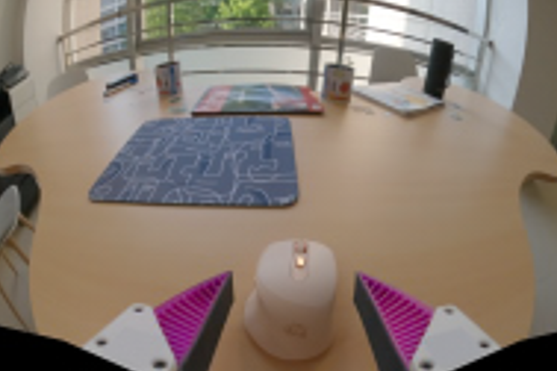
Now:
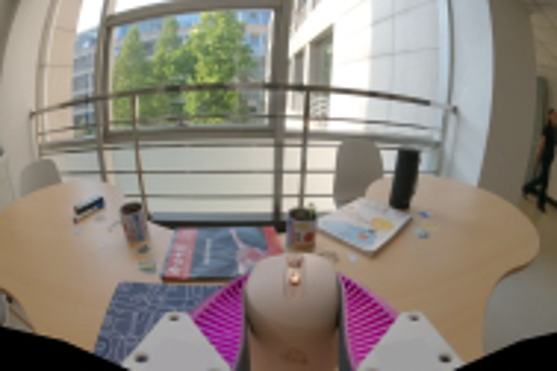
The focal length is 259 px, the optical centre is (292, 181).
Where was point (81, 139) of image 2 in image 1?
[111, 52]
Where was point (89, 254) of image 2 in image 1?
[117, 110]
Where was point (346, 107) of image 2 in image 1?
[384, 21]
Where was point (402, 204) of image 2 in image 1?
[435, 92]
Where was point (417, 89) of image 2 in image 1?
[455, 18]
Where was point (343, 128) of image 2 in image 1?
[380, 40]
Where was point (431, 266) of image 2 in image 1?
[465, 138]
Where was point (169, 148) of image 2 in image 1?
[203, 50]
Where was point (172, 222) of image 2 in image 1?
hidden
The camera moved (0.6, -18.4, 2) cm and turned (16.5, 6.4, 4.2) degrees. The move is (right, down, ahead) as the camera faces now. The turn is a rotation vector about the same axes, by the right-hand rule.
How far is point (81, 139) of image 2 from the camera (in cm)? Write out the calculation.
Same point in image 1: (111, 52)
Lens distortion: too large to triangulate
Depth ≈ 169.9 cm
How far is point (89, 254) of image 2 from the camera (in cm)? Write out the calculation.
Same point in image 1: (117, 110)
Lens distortion: too large to triangulate
Depth ≈ 48.1 cm
